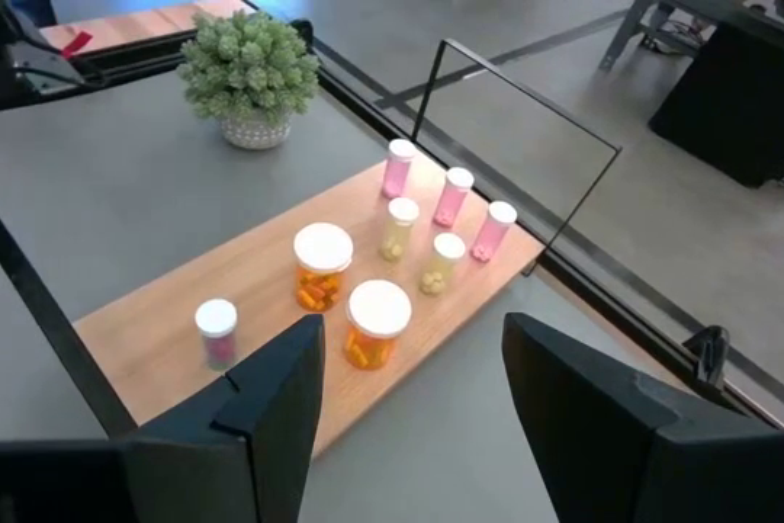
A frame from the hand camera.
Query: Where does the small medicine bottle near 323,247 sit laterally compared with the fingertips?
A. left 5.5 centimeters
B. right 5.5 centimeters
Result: A
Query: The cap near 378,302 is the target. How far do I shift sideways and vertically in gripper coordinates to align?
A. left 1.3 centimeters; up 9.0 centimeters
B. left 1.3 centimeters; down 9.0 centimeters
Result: B
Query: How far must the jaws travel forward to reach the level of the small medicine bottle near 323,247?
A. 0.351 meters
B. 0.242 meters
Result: B
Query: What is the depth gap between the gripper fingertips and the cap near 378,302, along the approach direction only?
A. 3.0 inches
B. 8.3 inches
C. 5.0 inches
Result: B
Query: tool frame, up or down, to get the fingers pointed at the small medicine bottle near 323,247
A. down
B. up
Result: A
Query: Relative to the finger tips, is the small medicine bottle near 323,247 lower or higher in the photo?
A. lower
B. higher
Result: B
